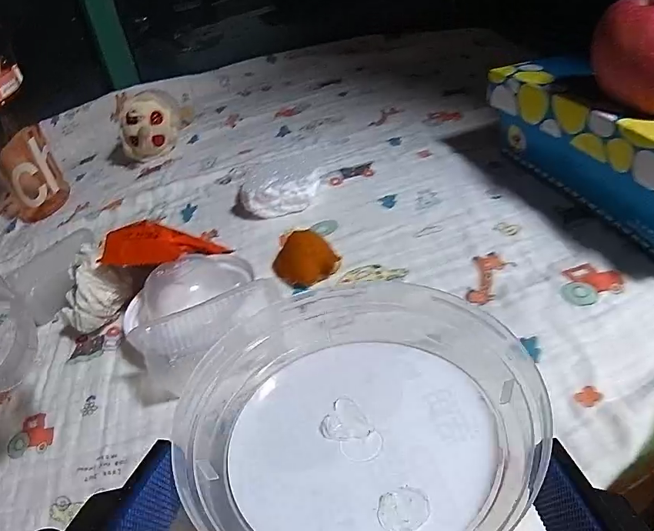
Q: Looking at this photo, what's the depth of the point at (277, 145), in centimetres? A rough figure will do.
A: 50 cm
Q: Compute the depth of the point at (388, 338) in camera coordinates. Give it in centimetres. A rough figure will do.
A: 13 cm
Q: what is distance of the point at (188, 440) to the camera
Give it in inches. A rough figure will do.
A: 4 in
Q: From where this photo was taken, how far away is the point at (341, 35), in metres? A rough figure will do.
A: 0.76 m
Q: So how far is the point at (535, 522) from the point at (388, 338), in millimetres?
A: 115 mm
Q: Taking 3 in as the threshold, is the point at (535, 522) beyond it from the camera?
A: yes
